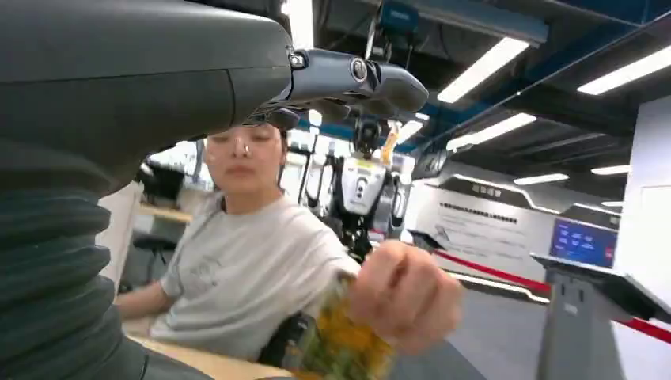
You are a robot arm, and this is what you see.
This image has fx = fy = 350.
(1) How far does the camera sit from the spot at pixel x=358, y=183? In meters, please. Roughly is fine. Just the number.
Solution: 2.0
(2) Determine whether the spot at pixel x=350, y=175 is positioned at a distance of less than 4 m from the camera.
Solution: yes
